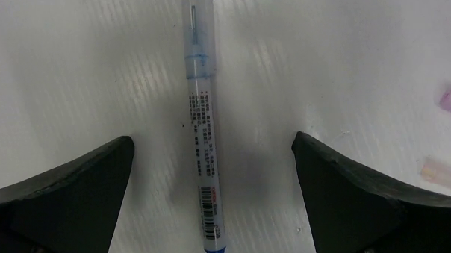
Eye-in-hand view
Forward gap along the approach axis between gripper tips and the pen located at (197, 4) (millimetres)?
49 millimetres.
